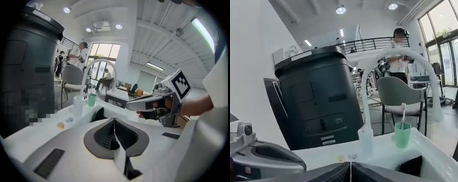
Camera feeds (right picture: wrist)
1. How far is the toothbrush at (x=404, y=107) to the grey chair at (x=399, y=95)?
approximately 44.5 cm
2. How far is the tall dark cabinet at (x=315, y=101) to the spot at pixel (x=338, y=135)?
approximately 28.8 cm
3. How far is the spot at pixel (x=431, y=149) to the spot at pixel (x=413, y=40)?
approximately 714.5 cm
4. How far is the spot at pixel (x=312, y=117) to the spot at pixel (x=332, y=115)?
approximately 13.9 cm
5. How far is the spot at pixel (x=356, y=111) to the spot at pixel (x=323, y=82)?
approximately 30.2 cm
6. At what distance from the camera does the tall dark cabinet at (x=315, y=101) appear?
approximately 61.1 cm
